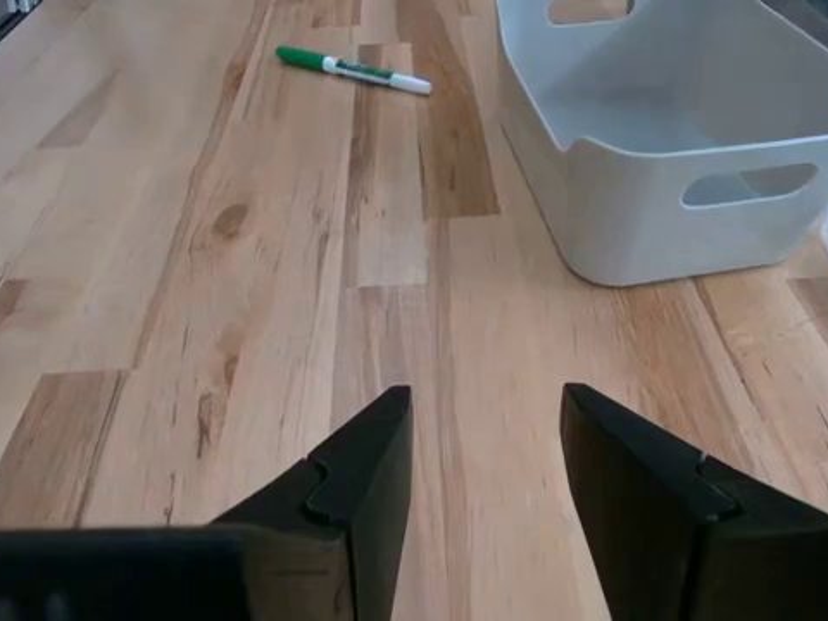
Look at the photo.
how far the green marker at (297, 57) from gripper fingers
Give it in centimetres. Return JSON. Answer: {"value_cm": 41.3}
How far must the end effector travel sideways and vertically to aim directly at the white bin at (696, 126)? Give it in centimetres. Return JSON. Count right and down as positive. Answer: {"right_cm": 15.4, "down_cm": -4.2}
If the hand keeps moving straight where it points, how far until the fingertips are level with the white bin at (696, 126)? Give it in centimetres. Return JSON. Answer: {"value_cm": 28.2}
